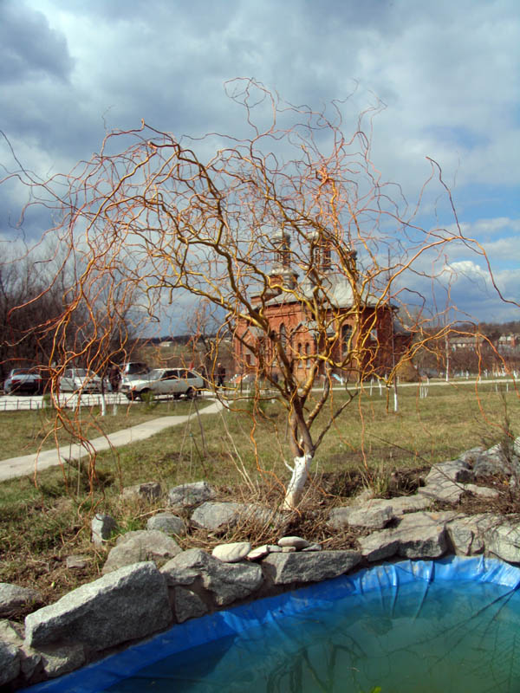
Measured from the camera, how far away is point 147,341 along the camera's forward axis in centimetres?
510

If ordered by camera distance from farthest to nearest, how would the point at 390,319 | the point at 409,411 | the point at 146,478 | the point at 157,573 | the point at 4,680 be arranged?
1. the point at 409,411
2. the point at 146,478
3. the point at 390,319
4. the point at 157,573
5. the point at 4,680

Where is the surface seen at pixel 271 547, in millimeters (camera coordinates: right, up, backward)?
(90, -1544, -4012)

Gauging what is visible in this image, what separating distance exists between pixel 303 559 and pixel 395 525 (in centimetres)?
112

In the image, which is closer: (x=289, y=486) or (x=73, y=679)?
(x=73, y=679)

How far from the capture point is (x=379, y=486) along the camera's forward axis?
5.58 m

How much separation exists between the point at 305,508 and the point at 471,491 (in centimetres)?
177

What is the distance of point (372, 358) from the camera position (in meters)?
4.54

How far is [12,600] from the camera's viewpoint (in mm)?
3283

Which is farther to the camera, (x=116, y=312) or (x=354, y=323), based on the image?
(x=354, y=323)

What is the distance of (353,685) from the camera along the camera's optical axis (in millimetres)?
3051

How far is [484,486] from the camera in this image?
548 centimetres

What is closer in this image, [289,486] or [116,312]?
[116,312]

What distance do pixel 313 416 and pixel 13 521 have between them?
2960 mm

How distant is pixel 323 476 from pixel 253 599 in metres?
2.48

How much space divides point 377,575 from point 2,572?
2.87 meters

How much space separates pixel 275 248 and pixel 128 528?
2796 millimetres

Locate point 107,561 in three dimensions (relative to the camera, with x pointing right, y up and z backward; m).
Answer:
(-1.11, -1.56, -3.79)

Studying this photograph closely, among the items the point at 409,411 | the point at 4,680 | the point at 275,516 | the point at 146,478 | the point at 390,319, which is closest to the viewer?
the point at 4,680

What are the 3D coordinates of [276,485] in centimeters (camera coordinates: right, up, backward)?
(16, -134, -505)

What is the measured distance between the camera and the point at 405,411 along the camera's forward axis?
51.5 feet

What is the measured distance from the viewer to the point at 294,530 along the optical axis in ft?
14.6

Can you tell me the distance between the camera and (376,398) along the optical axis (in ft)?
73.3
